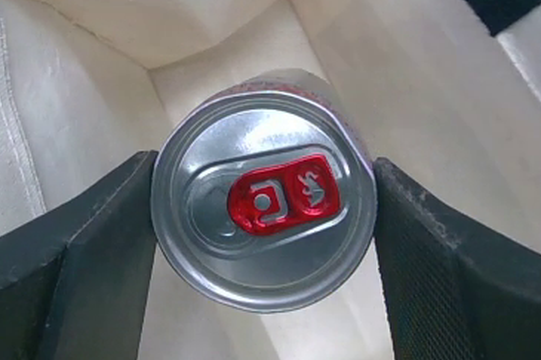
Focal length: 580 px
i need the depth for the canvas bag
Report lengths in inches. 8.7
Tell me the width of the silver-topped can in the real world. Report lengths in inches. 2.0
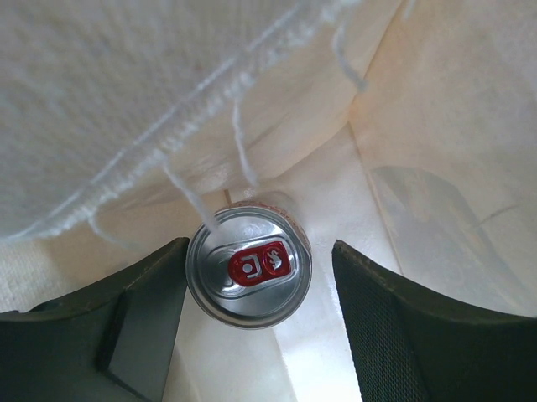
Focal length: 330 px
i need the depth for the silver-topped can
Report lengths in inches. 5.4
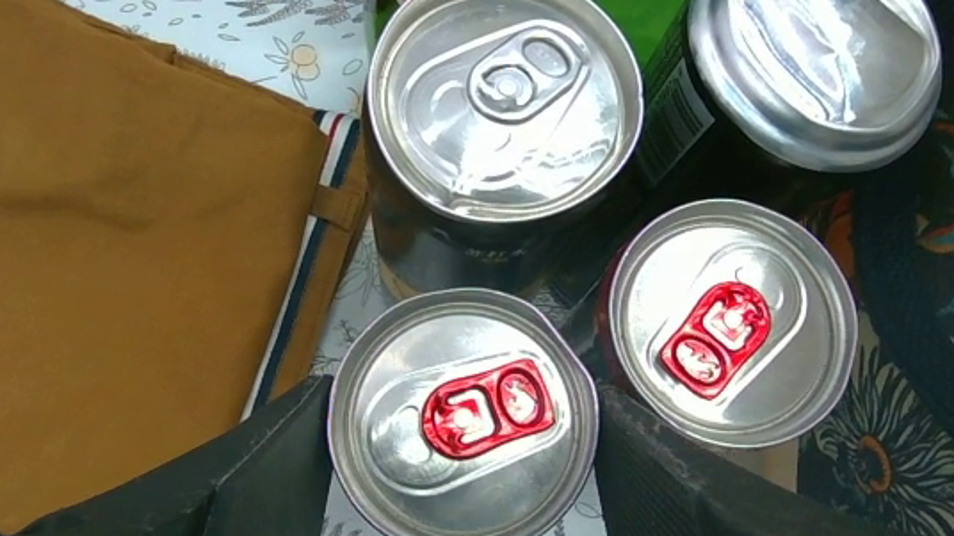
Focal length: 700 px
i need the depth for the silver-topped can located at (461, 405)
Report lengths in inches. 4.9
